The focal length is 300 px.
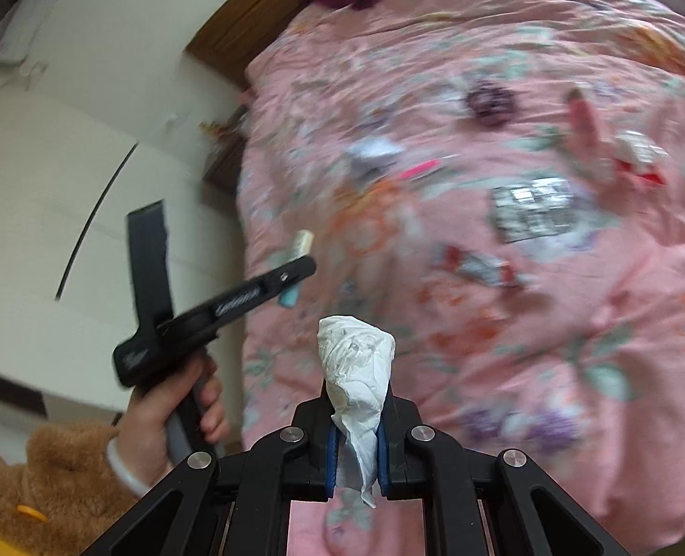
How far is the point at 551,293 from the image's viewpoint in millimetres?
194

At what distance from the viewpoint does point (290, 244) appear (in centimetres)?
62.0

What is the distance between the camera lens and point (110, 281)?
96.8 cm

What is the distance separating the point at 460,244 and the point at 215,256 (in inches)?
62.01

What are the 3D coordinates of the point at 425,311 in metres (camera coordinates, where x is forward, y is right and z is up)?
(0.259, 0.074, -0.029)

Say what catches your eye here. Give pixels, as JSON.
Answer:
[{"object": "crumpled white tissue", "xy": [356, 360]}]

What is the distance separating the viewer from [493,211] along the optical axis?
24.8 centimetres

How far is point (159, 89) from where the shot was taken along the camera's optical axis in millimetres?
1313

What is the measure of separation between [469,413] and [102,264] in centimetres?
136.3

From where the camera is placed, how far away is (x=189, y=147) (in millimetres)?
1706

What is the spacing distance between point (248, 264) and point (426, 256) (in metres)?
0.54

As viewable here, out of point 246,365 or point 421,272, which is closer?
point 421,272

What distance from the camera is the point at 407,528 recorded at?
209mm

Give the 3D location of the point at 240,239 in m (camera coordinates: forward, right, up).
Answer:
(1.848, -0.658, 0.250)

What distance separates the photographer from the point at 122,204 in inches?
47.50

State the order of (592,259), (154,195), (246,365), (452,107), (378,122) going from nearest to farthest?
(592,259)
(452,107)
(378,122)
(246,365)
(154,195)

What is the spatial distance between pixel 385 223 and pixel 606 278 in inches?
8.83

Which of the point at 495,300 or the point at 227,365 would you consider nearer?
the point at 495,300
